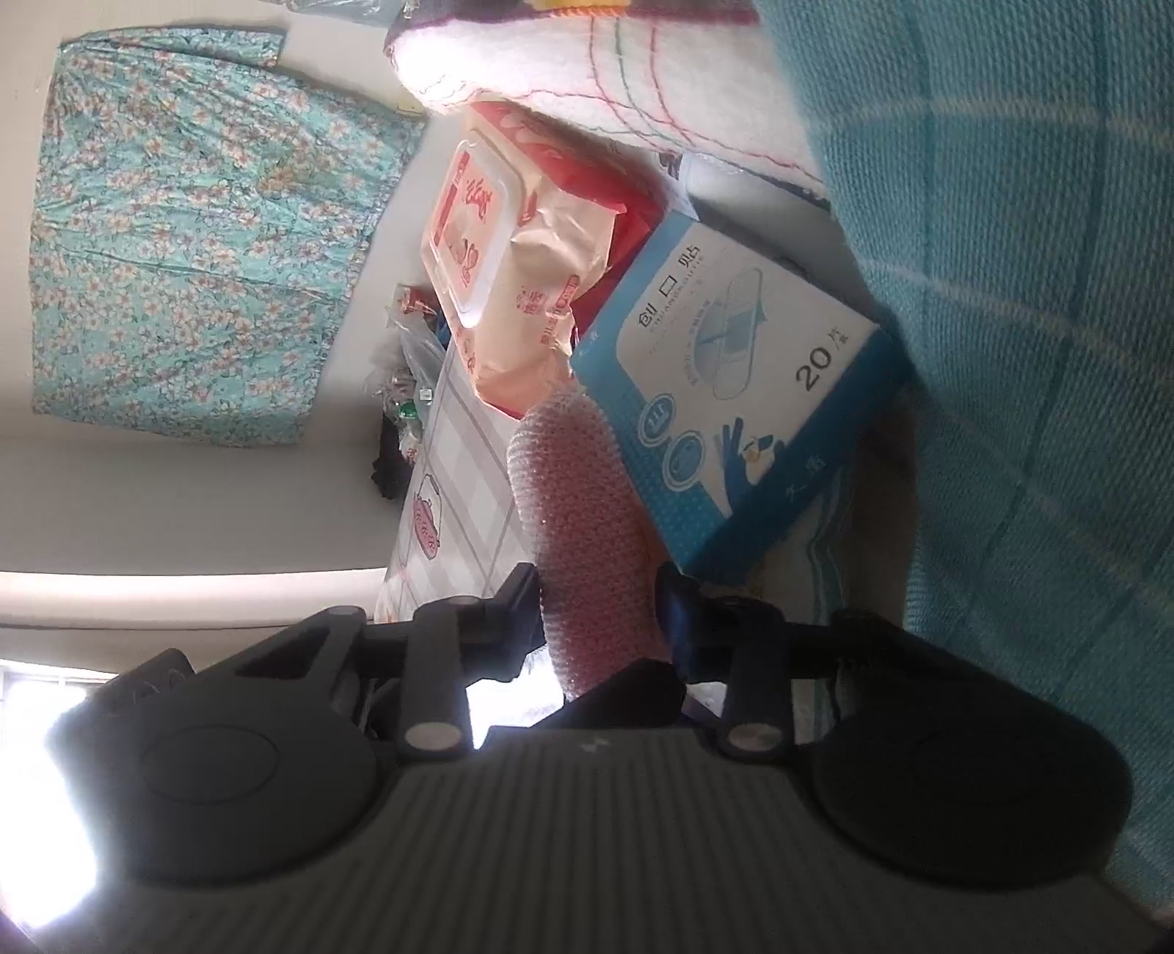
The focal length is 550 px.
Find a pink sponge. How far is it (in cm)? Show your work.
Pixel: (580, 511)
Edges: (533, 552), (649, 525)
Span in pixels = √((649 - 533)² + (552 - 525)²) = 119 px
Real span ≈ 2.8 cm
Depth = focal length · real span / span in pixels = 550 · 2.8 / 119 = 12.9 cm
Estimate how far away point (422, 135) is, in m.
1.450
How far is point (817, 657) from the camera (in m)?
0.081
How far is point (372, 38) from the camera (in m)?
1.149
